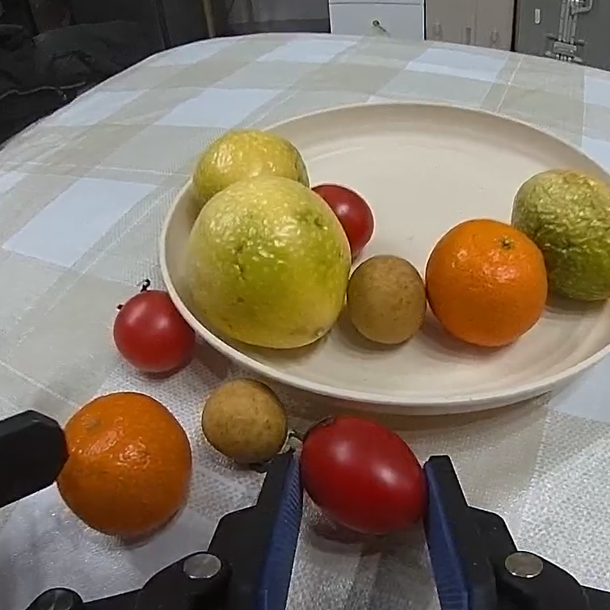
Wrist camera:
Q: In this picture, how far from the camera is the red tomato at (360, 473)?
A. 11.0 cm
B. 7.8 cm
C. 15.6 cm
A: A
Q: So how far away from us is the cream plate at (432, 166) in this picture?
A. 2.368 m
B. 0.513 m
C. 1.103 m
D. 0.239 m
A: D
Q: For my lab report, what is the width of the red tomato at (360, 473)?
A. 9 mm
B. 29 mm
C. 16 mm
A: B
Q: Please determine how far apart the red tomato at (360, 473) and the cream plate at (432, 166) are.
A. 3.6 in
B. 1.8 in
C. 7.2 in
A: C
